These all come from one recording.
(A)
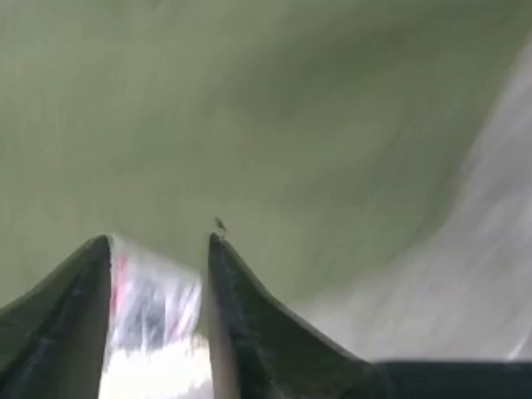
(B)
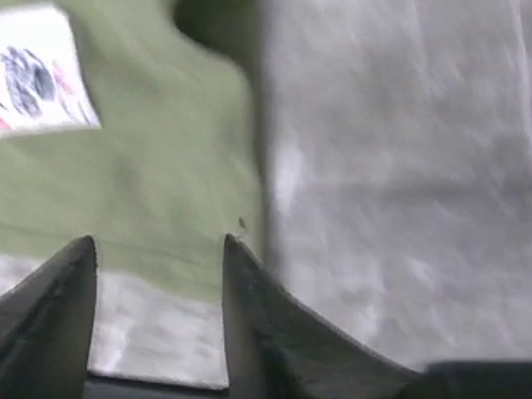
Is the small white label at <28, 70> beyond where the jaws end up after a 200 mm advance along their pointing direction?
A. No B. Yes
A
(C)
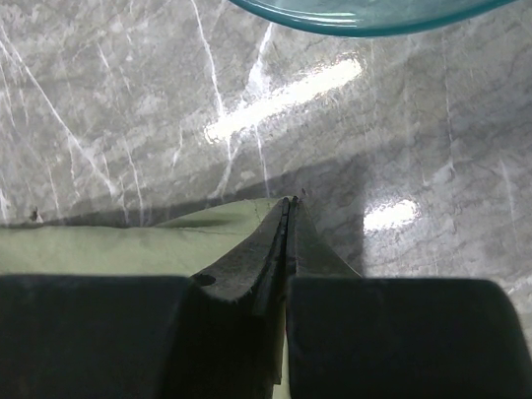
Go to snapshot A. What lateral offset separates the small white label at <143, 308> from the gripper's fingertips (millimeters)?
left: 11 mm
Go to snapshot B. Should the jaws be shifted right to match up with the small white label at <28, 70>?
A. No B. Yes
A
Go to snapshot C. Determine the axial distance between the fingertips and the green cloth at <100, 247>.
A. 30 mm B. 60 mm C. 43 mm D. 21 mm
C
